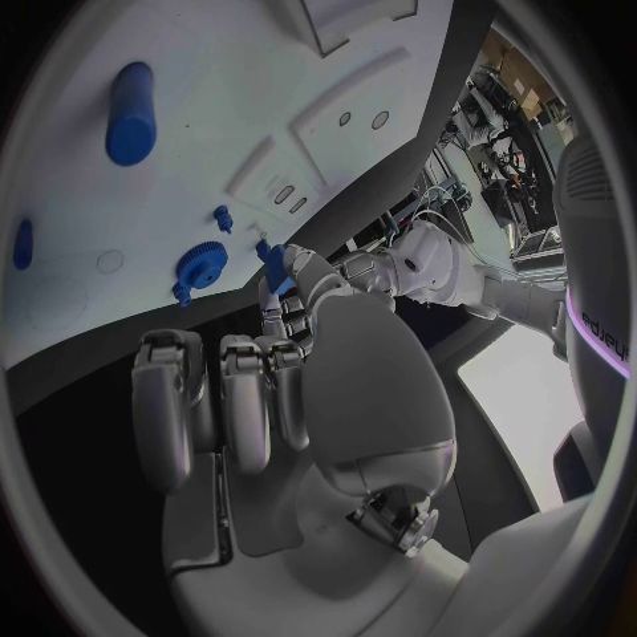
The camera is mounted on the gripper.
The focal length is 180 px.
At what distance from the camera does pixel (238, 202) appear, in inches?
about 5.7 inches
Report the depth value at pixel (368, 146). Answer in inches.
about 6.7 inches
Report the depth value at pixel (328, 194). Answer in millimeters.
about 239 millimeters
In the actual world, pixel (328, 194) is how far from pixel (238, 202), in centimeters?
about 14.4 centimeters
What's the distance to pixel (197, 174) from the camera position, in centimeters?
about 9.1 centimeters
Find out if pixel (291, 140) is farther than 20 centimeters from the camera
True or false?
false
